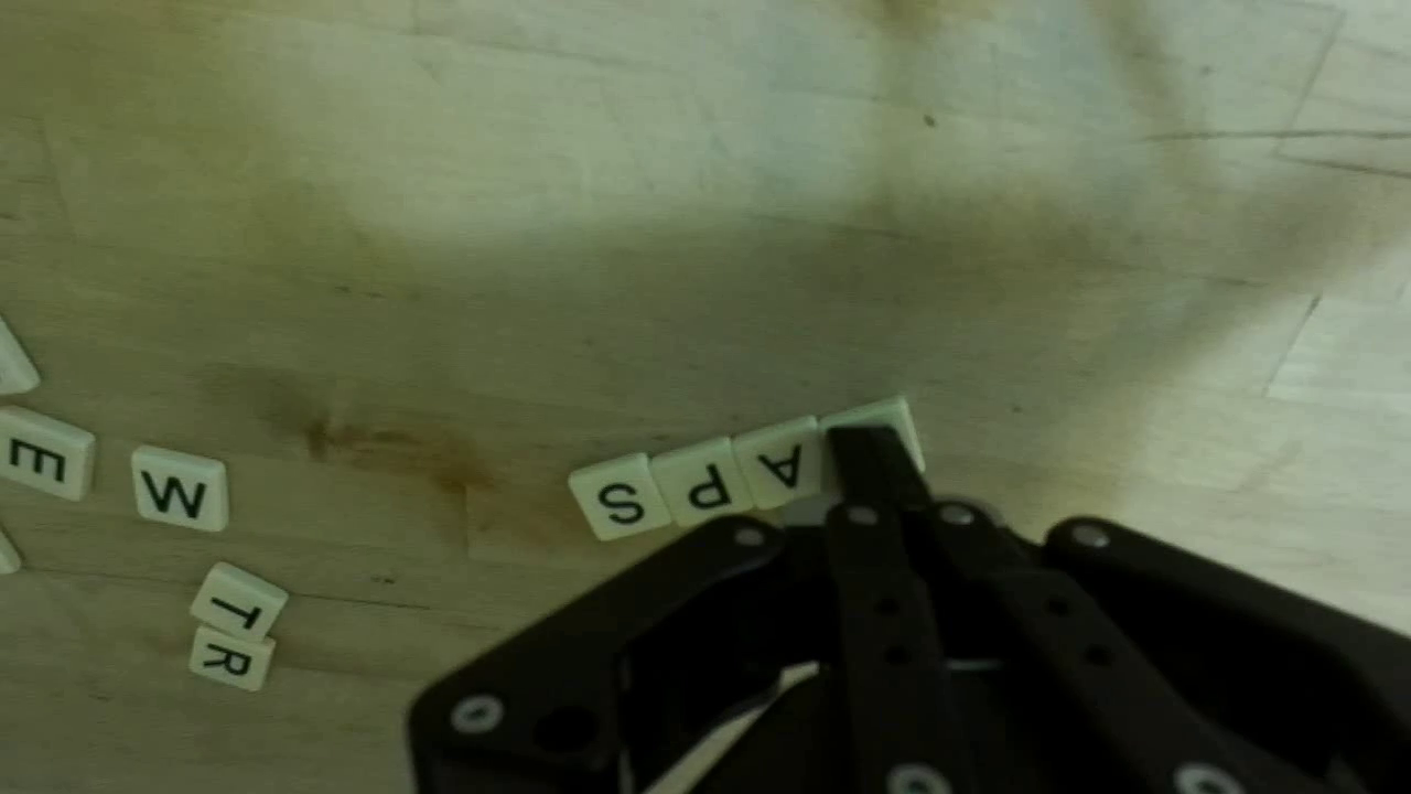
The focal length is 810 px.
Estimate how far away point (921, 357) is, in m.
0.164
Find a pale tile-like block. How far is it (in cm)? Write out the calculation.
Position in the image: (179, 481)
Opposite edges: (134, 479), (227, 499)
Apparent size = sqrt((227 - 134)^2 + (499 - 479)^2) = 95 px
Physical size: about 2.0 cm
Depth = focal length * physical size / apparent size = 810 * 2.0 / 95 = 17.1 cm
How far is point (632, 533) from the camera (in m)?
0.187
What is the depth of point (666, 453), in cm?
17.8
